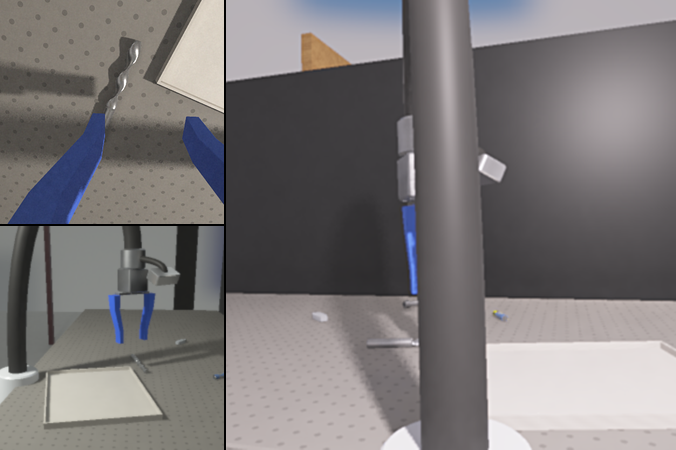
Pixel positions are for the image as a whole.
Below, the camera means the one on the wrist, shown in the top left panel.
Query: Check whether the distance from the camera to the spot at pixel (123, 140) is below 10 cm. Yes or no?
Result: No
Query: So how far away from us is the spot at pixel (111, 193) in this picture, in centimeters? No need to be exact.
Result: About 29 cm
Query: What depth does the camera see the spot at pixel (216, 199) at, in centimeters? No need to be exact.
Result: About 28 cm
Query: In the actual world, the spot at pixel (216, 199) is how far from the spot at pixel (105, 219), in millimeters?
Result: About 154 mm
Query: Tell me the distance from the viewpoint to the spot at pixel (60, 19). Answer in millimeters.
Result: About 199 mm
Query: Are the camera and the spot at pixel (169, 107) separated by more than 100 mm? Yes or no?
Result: Yes
